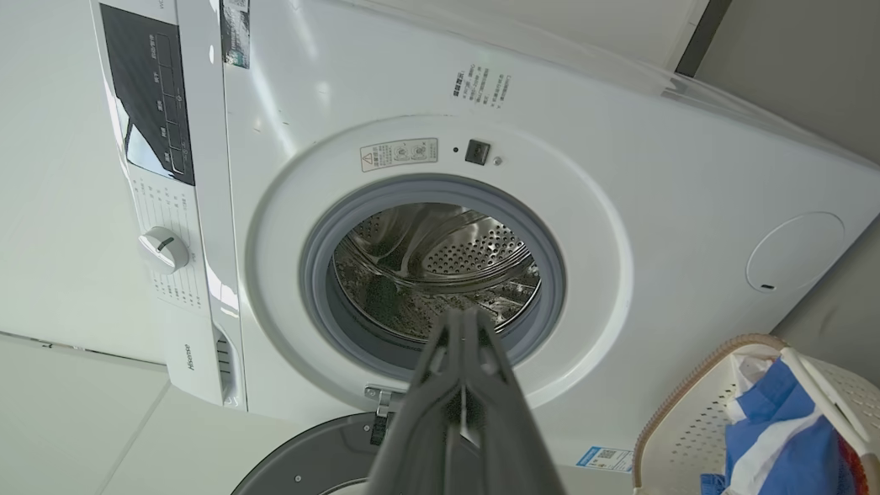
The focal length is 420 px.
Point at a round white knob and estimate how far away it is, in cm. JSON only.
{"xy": [162, 249], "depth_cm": 48.1}
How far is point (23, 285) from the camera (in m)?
1.297
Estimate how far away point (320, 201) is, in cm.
45.9
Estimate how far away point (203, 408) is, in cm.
137.3
